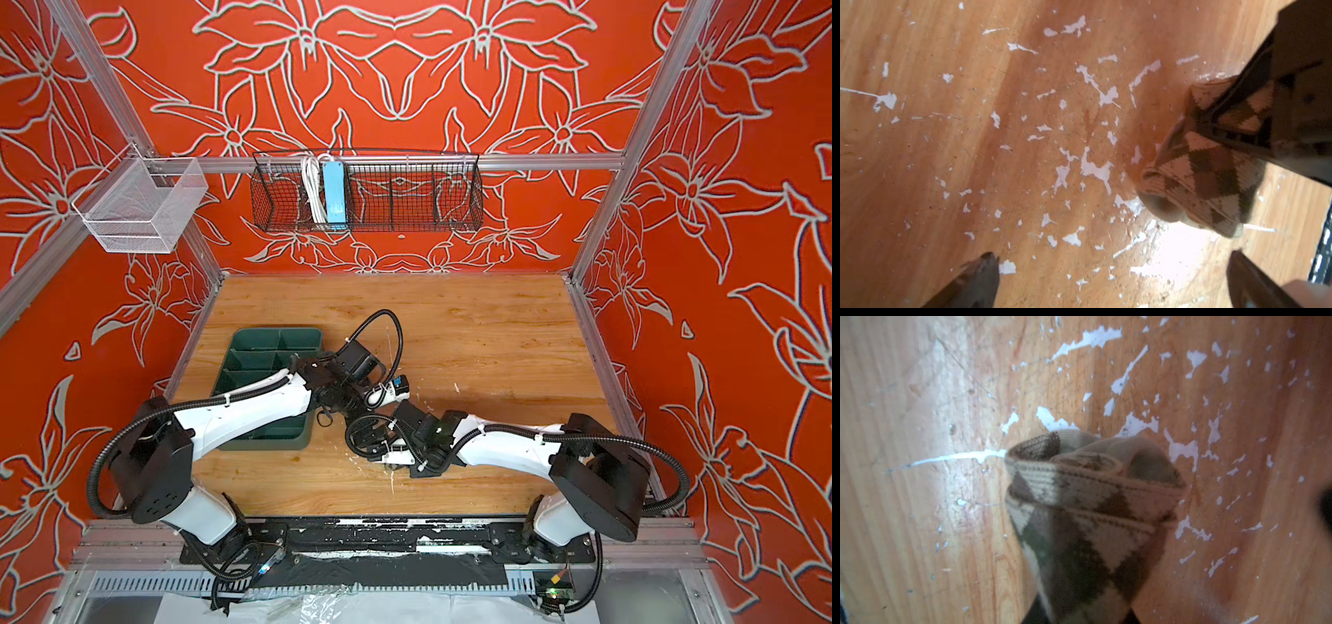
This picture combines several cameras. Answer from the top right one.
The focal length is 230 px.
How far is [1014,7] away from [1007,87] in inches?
2.20

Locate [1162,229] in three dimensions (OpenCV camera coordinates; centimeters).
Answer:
(6.0, 5.3, 17.9)

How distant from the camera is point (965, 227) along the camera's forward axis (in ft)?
0.608

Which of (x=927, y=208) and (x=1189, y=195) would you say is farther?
(x=927, y=208)

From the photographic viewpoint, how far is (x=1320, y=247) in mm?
179

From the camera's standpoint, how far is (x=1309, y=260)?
17.6 cm

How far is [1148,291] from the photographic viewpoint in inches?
7.22

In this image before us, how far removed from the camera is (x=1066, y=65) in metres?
0.172

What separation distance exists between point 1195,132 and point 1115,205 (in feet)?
0.252

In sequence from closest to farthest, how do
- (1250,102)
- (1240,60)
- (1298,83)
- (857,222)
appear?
(1298,83), (1250,102), (1240,60), (857,222)

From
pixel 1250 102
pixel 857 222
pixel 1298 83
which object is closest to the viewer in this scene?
pixel 1298 83

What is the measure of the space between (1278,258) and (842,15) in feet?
1.202

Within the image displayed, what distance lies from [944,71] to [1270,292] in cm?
21.4

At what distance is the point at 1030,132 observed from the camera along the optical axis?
6.99 inches

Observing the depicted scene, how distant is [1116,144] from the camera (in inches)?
6.91

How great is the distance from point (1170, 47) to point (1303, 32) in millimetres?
113

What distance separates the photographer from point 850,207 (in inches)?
7.37

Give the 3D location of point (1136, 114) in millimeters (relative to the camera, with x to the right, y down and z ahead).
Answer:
(39, -29, 173)

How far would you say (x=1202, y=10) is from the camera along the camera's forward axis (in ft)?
0.538

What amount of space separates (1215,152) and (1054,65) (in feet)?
0.409

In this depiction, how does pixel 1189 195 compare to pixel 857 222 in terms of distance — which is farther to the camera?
pixel 857 222

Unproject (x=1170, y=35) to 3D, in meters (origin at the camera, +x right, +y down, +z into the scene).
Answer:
(0.065, -0.086, 0.167)

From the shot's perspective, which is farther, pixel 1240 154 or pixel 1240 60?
pixel 1240 60
